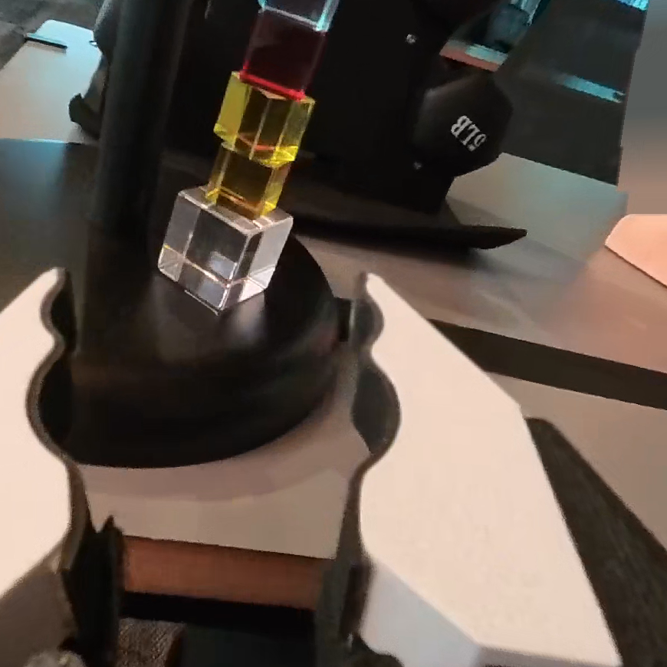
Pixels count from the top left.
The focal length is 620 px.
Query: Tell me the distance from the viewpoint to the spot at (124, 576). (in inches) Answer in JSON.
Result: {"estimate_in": 7.9}
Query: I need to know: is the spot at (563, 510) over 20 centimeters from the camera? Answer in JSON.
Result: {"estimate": false}
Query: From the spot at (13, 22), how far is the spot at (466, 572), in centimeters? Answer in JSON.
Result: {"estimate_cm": 427.7}
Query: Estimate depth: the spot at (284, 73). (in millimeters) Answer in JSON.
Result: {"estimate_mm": 227}
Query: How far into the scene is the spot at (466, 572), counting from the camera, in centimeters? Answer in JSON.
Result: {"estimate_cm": 7.3}
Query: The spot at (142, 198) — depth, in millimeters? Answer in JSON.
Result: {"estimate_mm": 273}
